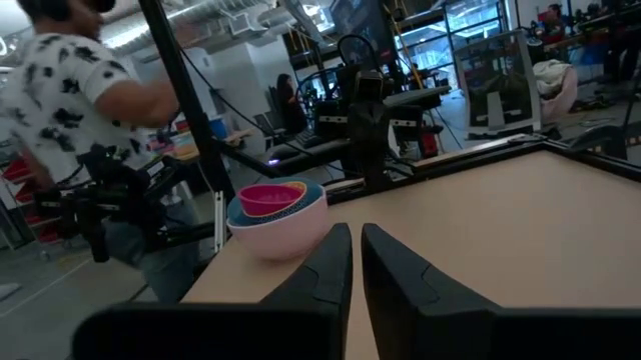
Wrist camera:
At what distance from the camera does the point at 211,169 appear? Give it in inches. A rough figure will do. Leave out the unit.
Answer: 30
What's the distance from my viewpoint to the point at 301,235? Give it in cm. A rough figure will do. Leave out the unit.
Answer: 52
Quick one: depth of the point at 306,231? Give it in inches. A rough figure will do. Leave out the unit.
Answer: 20
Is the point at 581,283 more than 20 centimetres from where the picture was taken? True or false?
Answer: True.
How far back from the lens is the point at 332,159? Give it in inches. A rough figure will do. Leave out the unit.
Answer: 43
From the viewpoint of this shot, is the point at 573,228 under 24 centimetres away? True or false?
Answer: False.
